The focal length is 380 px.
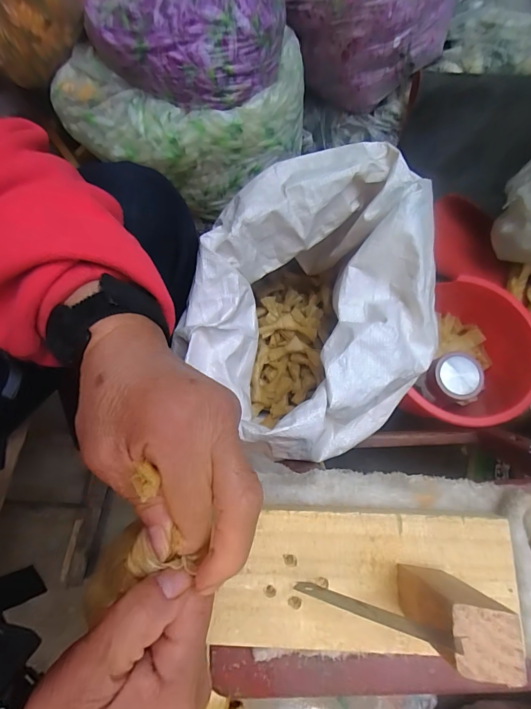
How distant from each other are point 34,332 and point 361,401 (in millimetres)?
284

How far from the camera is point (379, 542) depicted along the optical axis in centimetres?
23.7

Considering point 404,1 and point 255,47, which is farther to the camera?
point 404,1

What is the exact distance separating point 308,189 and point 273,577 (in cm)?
35.6

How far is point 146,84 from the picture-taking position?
0.561 metres

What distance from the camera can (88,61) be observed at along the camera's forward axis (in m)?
0.561

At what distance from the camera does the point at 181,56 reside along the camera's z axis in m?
0.508

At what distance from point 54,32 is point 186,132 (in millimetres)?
237

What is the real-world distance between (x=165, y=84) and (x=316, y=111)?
1.317ft

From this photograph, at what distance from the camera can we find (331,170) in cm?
39.7

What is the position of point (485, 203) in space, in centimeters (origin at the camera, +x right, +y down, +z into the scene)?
(42.9, -29.6, 71.9)

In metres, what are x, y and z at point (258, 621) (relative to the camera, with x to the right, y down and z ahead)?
(-0.004, 0.154, 0.228)

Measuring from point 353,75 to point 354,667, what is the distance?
0.839 meters

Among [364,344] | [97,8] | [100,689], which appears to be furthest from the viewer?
[97,8]

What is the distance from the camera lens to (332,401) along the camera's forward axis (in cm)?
36.7

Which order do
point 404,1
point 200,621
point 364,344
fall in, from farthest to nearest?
point 404,1 → point 364,344 → point 200,621

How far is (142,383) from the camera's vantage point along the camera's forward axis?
0.175 m

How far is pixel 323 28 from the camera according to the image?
0.617 meters

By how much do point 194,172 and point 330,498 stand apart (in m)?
0.589

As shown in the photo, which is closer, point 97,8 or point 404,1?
point 97,8

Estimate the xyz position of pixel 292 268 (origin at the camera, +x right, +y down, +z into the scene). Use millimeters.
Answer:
(45, -144, 620)

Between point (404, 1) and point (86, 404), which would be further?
point (404, 1)

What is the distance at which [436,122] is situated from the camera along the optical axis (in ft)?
2.390
